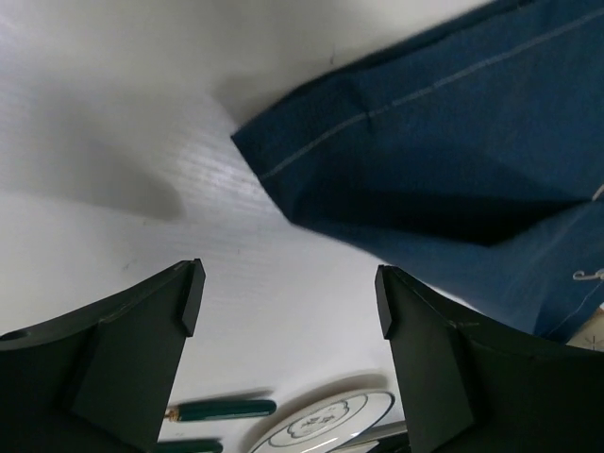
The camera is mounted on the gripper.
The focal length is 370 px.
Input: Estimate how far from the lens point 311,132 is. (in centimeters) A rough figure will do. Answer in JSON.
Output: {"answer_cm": 15}
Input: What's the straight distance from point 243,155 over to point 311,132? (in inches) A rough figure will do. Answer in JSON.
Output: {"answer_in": 1}
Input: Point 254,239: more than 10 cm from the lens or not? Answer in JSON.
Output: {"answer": true}
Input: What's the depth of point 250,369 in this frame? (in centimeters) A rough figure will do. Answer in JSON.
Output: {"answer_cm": 27}
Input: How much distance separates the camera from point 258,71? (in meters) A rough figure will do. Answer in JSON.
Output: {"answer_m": 0.13}
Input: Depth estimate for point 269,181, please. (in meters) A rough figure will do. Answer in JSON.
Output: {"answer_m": 0.15}
